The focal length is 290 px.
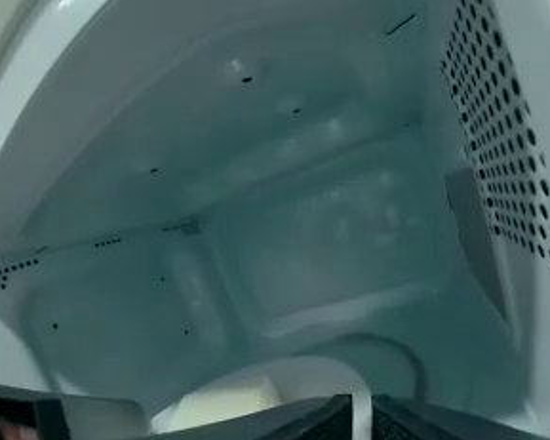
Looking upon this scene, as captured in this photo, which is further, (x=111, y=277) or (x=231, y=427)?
(x=111, y=277)

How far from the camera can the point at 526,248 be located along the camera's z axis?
0.056 metres

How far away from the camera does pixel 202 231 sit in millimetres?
372

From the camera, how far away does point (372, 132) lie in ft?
0.780

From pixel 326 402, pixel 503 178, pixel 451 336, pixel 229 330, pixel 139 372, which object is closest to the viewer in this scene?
pixel 503 178

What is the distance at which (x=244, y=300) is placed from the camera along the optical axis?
0.366 m

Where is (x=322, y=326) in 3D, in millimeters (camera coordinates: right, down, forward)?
(49, 119, 306)

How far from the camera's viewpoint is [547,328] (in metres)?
0.049

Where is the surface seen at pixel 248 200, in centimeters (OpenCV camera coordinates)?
(-3.1, -2.2, 34.0)

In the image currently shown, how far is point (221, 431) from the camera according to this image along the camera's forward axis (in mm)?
75

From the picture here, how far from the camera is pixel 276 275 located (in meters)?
0.343

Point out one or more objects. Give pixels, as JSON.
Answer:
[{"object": "pale food", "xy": [206, 408]}, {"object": "dish", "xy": [318, 378]}]

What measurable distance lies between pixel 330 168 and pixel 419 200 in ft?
0.317

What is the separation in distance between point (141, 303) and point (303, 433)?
0.866ft

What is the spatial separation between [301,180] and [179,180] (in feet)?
0.397

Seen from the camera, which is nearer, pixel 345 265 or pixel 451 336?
pixel 451 336

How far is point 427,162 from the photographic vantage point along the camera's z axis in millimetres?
242

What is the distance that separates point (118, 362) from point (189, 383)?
7.4 centimetres
